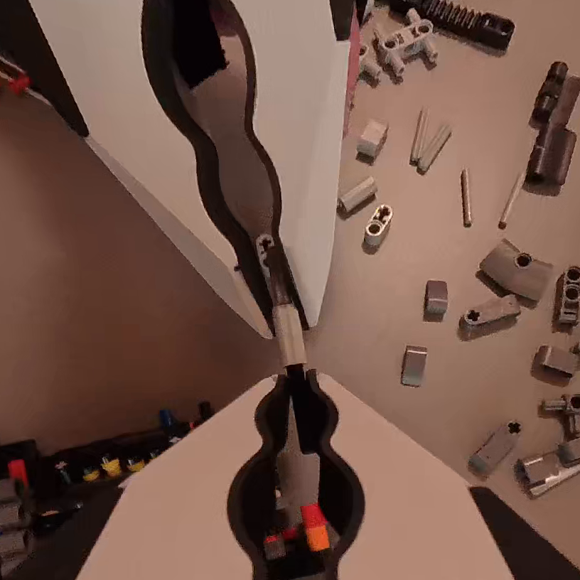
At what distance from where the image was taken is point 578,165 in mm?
260

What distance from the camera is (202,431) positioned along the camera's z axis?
10.5cm

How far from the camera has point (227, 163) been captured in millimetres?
273

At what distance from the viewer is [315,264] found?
5.95 inches

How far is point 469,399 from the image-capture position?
22.2 centimetres

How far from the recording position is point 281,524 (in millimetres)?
207

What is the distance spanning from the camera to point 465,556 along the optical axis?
7.4 centimetres

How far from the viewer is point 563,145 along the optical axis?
10.13 inches
